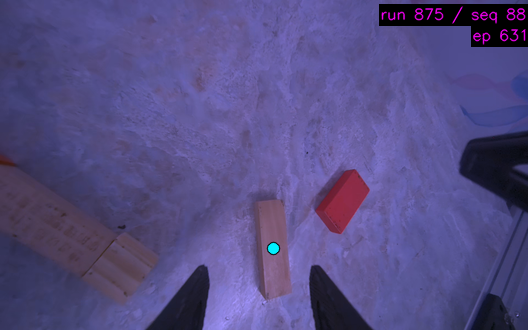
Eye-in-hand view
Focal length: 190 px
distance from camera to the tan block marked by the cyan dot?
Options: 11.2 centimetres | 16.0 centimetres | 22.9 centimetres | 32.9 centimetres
16.0 centimetres

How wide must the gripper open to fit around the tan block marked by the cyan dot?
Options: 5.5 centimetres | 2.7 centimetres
2.7 centimetres

